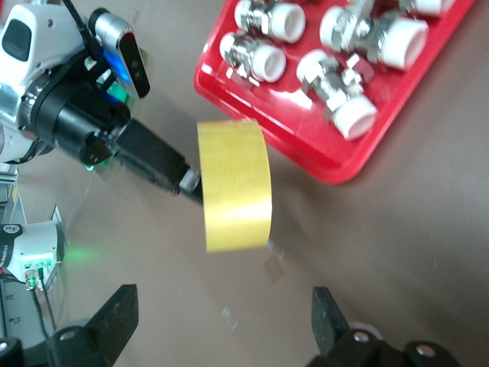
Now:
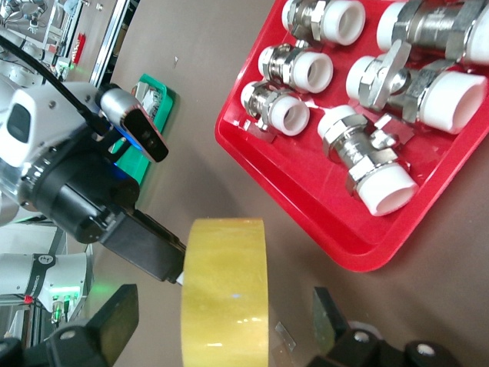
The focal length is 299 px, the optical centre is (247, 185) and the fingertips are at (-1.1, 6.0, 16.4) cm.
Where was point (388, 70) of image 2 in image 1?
[358, 18]
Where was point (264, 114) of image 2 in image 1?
[246, 62]
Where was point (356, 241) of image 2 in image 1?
[331, 162]
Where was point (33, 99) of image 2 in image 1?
[34, 14]
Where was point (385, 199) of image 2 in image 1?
[355, 124]
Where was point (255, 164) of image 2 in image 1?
[238, 108]
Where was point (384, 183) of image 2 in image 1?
[354, 110]
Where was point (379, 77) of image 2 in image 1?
[350, 24]
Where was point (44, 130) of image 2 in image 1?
[42, 49]
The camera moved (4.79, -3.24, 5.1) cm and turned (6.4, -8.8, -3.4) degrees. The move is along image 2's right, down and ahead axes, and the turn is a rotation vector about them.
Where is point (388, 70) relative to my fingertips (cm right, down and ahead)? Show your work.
Match in image 1: (358, 18)
Lens distortion: small
Without the rotation = (358, 18) rotated by (-6.4, 8.8, 3.4) degrees = (415, 57)
Parallax in x = 415 - 388 = 27 px
Pixels from centre = 415 - 247 = 168 px
Depth = (focal length * move right - pixels from centre * move ahead) / parallax = (299 * 4.79 - 168 * 5.1) / 27 = (1432.21 - 856.8) / 27 = 575.41 / 27 = 21.3 cm
Right of the camera = (x - centre x) * depth / focal length = (388 - 247) * 21.3 / 299 = 10.0 cm
Down from the camera = (y - centre y) * depth / focal length = (70 - 185) * 21.3 / 299 = -8.2 cm
Offset = (right, down, depth) - fingertips = (10.0, -8.2, 21.3) - (-1.1, 6.0, 16.4) = (11.1, -14.2, 4.9) cm
Would the fingertips close on that exact spot? no
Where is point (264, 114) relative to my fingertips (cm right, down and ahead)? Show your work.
Match in image 1: (246, 62)
Lens distortion: small
Without the rotation = (246, 62) rotated by (-6.4, 8.8, 3.4) degrees = (298, 100)
Parallax in x = 298 - 264 = 34 px
Pixels from centre = 298 - 247 = 51 px
Depth = (focal length * move right - pixels from centre * move ahead) / parallax = (299 * 4.79 - 51 * 5.1) / 34 = (1432.21 - 260.1) / 34 = 1172.11 / 34 = 34.5 cm
Right of the camera = (x - centre x) * depth / focal length = (264 - 247) * 34.5 / 299 = 2.0 cm
Down from the camera = (y - centre y) * depth / focal length = (114 - 185) * 34.5 / 299 = -8.2 cm
Offset = (right, down, depth) - fingertips = (2.0, -8.2, 34.5) - (-1.1, 6.0, 16.4) = (3.1, -14.2, 18.1) cm
Would the fingertips close on that exact spot? no
